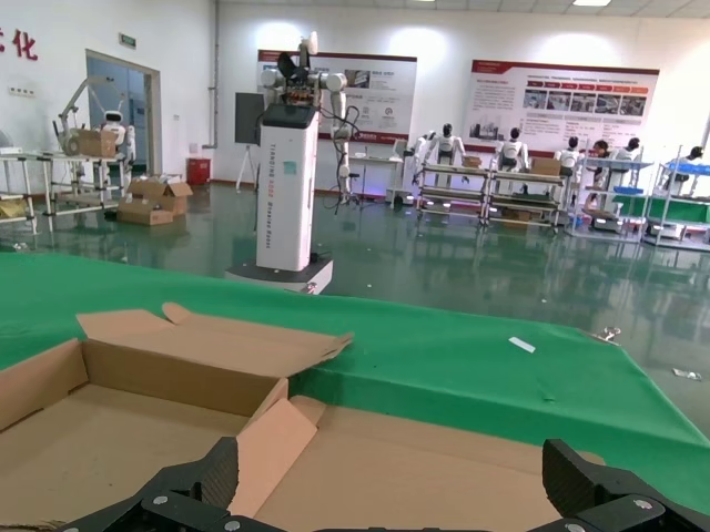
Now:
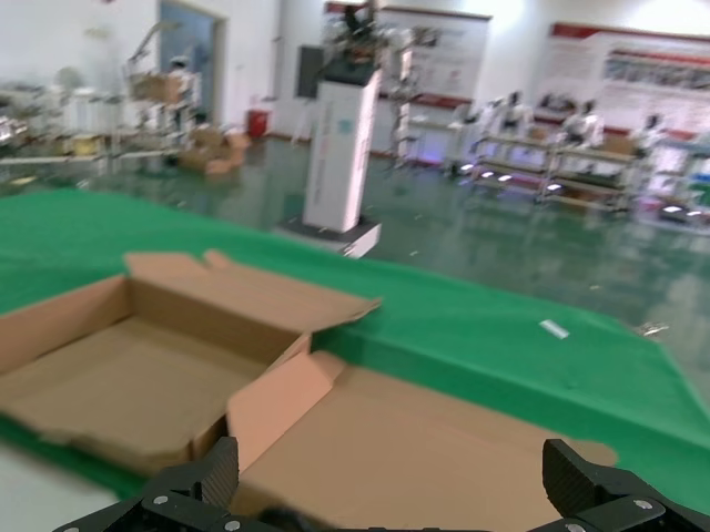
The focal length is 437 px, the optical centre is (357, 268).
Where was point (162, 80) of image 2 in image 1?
[97, 134]
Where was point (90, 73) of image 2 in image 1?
[16, 132]
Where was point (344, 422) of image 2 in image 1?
[335, 467]
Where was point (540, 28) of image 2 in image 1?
[462, 65]
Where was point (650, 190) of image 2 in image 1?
[580, 205]
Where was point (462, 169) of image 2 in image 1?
[406, 199]
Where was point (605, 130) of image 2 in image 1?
[531, 154]
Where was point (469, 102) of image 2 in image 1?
[406, 137]
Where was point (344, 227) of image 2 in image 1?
[298, 267]
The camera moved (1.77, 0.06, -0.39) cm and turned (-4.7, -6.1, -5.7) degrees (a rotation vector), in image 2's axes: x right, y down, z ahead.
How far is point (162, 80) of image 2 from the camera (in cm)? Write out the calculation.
In image 1: (97, 134)
Lens distortion: small
Without the rotation = (97, 134) rotated by (4.7, 6.1, 5.7) degrees = (165, 80)
Disparity in x = 165 - 162 = 3 px, too small to triangulate
Depth by eye ≈ 471.7 cm
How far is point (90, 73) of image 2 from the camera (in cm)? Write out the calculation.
In image 1: (16, 132)
Lens distortion: small
Without the rotation = (16, 132) rotated by (4.7, 6.1, 5.7) degrees = (92, 73)
Disparity in x = 92 - 90 = 2 px, too small to triangulate
Depth by eye ≈ 455.1 cm
